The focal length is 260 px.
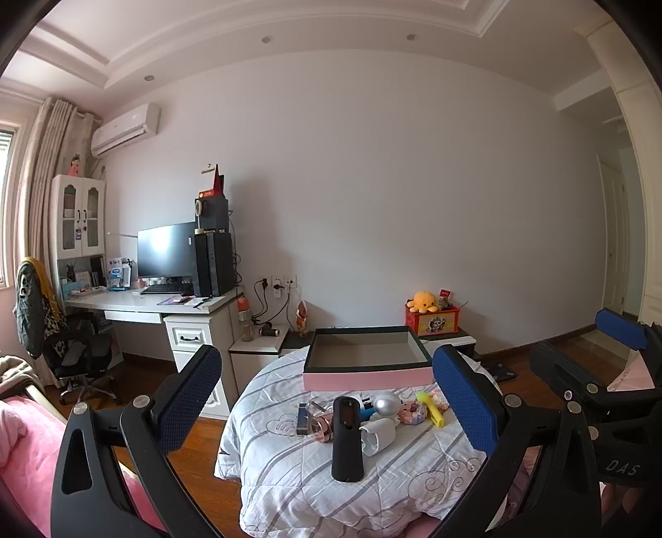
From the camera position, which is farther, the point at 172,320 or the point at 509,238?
the point at 509,238

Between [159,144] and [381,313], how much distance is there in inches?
87.04

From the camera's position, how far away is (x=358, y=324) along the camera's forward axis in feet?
5.61

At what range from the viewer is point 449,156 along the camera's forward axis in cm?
155.8

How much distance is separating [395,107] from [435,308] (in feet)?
4.72

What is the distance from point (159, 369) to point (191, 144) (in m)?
1.88

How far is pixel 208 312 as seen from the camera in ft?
3.79

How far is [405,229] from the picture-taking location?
1627 mm

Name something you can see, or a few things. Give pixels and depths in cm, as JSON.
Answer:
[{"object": "round table", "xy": [290, 488], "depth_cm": 25.9}, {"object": "rose-gold cylinder", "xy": [321, 428], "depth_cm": 34.7}, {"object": "pink box", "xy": [366, 375], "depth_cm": 49.6}]

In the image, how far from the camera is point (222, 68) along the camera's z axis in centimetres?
150.7

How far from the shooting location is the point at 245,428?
383 millimetres

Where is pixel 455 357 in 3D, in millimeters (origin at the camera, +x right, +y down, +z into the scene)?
(55, 36, 93)

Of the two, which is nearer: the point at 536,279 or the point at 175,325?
the point at 175,325

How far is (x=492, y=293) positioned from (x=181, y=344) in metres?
2.13

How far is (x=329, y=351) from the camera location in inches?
27.24

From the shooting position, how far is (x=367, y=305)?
5.546 feet

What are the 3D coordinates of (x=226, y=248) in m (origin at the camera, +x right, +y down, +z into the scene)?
(-0.612, -0.150, 1.502)
